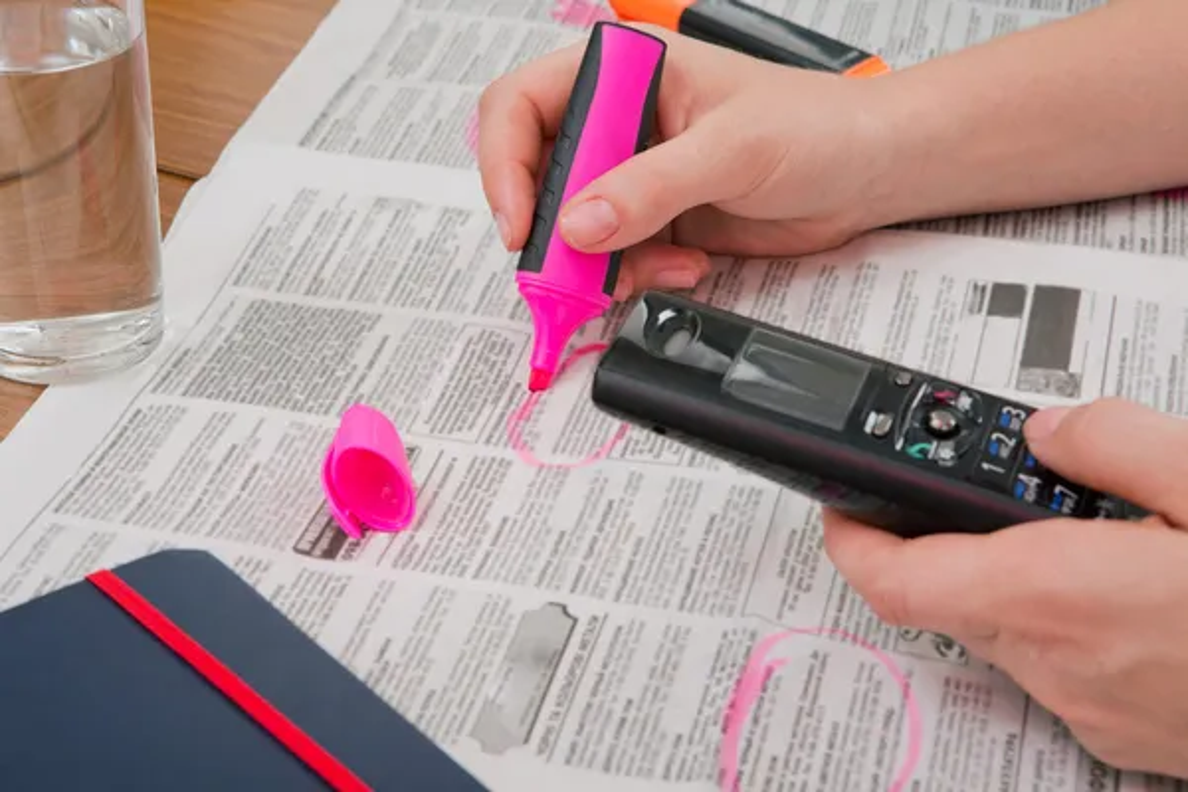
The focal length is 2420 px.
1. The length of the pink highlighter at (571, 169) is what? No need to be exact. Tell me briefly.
It comes to about 11 centimetres.
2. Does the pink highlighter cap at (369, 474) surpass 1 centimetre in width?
Yes.
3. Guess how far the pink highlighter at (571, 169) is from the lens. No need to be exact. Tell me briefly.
71 centimetres or so.
